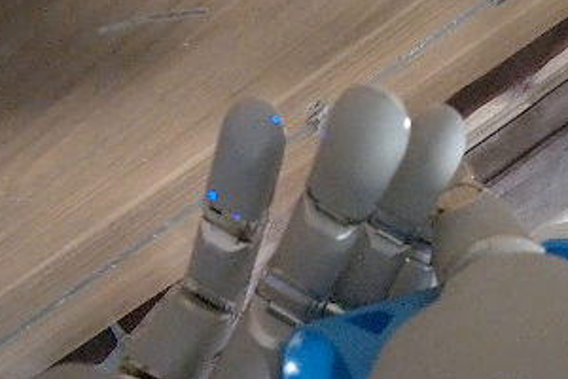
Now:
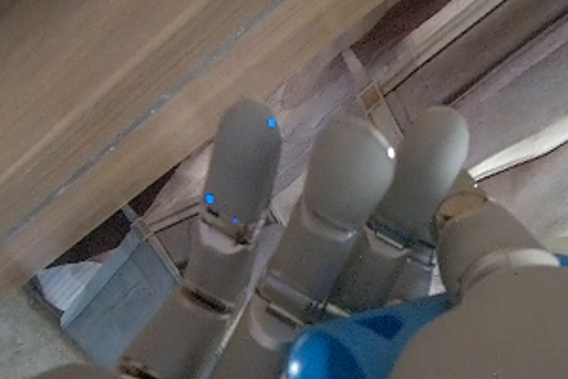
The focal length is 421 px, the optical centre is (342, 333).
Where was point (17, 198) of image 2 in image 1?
[23, 304]
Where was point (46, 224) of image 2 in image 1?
[39, 334]
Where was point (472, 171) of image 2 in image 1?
hidden
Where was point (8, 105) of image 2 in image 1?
[41, 219]
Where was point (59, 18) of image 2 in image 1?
[99, 155]
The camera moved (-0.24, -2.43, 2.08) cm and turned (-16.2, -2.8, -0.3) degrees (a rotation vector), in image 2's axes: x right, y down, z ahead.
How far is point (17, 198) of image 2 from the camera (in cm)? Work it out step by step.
Match in image 1: (23, 304)
Lens distortion: small, but non-square pixels can throw off triangulation
Depth ≈ 28.0 cm
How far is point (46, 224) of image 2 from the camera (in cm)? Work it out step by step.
Match in image 1: (39, 334)
Lens distortion: small, but non-square pixels can throw off triangulation
Depth ≈ 39.1 cm
